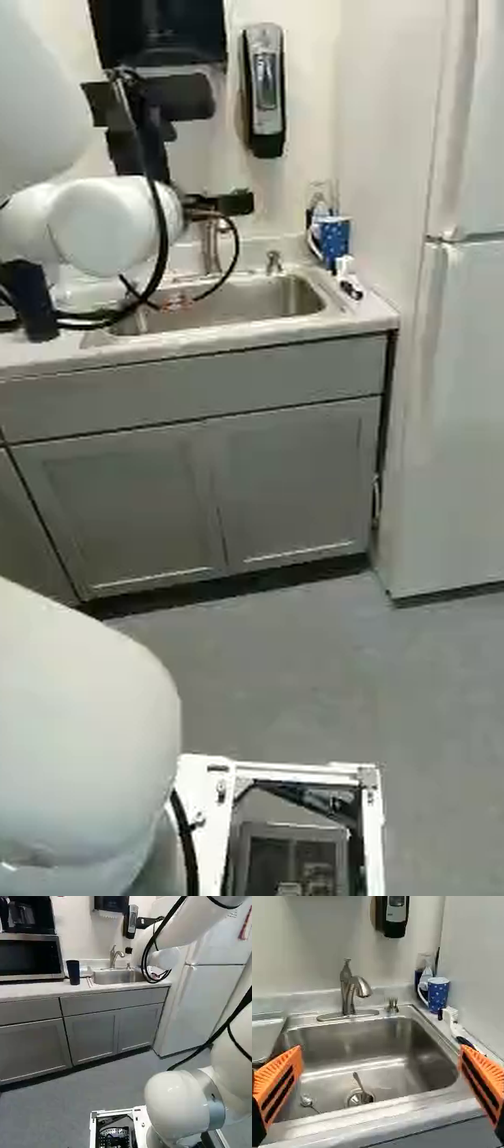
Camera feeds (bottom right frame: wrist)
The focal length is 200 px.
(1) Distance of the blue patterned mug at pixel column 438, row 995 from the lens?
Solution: 81.3 centimeters
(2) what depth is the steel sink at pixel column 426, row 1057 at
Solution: 75.8 centimeters
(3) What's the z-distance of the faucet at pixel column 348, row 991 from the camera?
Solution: 75.5 centimeters
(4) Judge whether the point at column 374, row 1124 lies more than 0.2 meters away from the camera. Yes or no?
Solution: yes
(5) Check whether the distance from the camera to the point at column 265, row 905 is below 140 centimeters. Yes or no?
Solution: yes
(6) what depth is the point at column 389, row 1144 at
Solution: 45.2 centimeters
